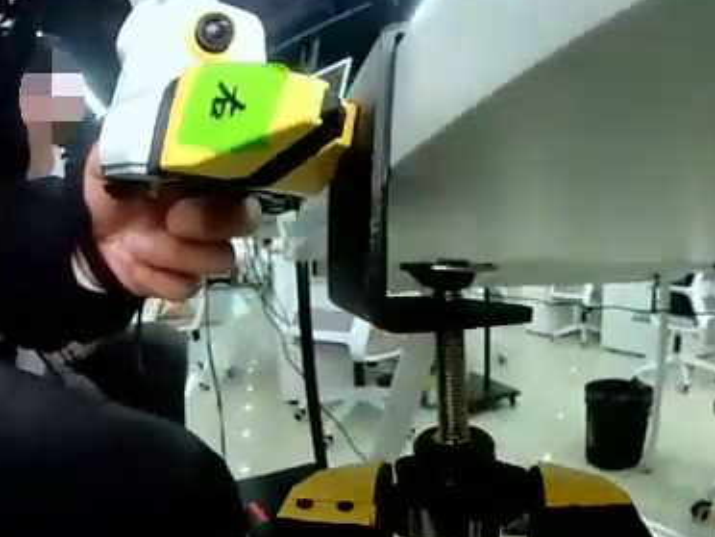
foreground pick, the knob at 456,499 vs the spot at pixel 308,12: the knob at 456,499
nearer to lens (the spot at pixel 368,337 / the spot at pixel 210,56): the spot at pixel 210,56
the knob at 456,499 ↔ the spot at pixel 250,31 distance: 21.2 cm
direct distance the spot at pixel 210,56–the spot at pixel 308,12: 87.5 cm
